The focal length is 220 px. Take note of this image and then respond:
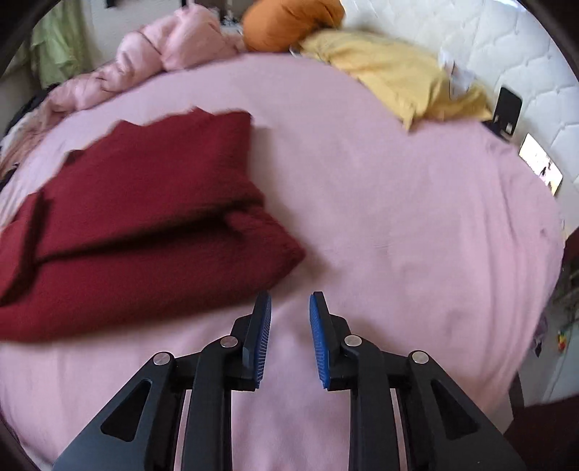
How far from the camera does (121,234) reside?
0.147 m

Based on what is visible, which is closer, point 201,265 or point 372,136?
point 201,265

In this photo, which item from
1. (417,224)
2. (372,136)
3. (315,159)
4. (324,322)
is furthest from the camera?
(372,136)

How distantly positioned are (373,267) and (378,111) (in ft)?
1.000

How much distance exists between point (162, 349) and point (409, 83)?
1.717 feet

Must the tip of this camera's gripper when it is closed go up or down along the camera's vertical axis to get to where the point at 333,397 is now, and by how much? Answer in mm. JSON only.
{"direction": "down", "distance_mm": 62}

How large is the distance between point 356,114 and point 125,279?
0.365 m

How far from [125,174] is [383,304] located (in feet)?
0.914

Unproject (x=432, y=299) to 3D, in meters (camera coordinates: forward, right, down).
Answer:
(0.148, 0.116, 0.045)

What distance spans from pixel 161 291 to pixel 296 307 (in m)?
0.095

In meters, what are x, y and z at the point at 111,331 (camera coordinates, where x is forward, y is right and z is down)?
(0.127, -0.143, 0.071)

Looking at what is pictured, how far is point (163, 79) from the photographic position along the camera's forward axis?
0.442 meters

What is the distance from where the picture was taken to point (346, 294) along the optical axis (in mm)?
151

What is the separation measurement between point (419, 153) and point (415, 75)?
209mm

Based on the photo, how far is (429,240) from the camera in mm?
178

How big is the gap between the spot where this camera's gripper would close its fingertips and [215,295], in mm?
49

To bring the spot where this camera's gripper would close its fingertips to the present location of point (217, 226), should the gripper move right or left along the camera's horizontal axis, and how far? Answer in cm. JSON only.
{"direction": "left", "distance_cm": 5.3}

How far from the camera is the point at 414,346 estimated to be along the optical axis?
13.0cm

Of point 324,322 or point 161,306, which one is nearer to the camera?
point 324,322

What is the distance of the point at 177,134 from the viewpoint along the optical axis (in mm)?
212

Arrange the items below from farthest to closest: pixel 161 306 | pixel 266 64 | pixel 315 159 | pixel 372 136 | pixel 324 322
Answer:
1. pixel 266 64
2. pixel 372 136
3. pixel 315 159
4. pixel 161 306
5. pixel 324 322

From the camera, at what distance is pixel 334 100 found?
1.045ft

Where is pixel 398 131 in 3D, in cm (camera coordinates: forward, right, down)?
(28.1, 17.1, -17.2)

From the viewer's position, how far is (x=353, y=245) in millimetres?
173

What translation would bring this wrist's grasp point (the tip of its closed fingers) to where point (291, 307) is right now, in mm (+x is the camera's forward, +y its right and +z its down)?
(16, 1, 7)

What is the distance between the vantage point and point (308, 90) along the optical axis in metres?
0.341

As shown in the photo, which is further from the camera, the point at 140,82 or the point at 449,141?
the point at 140,82
